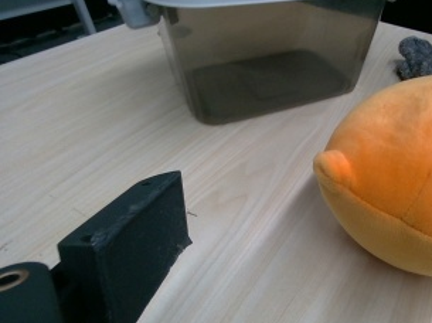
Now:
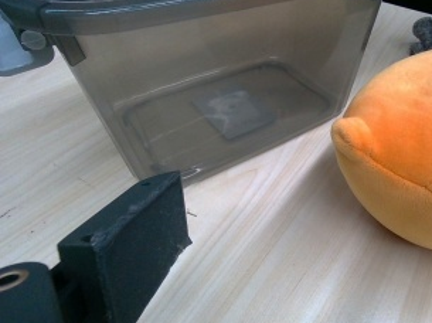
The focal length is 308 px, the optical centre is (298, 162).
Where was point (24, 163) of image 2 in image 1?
[21, 195]
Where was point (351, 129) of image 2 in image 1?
[331, 163]
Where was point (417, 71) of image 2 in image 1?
[393, 105]
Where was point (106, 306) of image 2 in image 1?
on the gripper
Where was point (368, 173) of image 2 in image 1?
[349, 204]
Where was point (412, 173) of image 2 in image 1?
[389, 205]
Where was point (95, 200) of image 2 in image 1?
hidden
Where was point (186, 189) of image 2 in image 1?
hidden
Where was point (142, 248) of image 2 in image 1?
on the gripper
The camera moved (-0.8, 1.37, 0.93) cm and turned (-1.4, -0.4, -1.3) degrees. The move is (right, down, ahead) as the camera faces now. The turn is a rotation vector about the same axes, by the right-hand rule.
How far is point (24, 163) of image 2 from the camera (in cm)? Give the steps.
Match in image 1: (21, 195)
Lens distortion: small
Corrected for the turn = (21, 195) rotated by (1.4, 0.4, 1.3) degrees = (25, 181)
Parallax in y = 181 − 163 = 18 px
Pixels from centre = 181 − 162 = 19 px
Depth = (focal length × move down − pixels from centre × move ahead) / parallax = (308 × 1.37 − 19 × 0.93) / 18 = (421.96 − 17.67) / 18 = 404.29 / 18 = 22.5 cm
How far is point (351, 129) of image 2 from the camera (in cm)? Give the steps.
Match in image 1: (331, 163)
Lens distortion: small
Corrected for the turn = (331, 163) rotated by (1.4, 0.4, 1.3) degrees = (333, 156)
Parallax in y = 156 − 129 = 27 px
Pixels from centre = 156 − 162 = -6 px
Depth = (focal length × move down − pixels from centre × move ahead) / parallax = (308 × 1.37 − (-6) × 0.93) / 27 = (421.96 − (-5.58)) / 27 = 427.54 / 27 = 15.8 cm
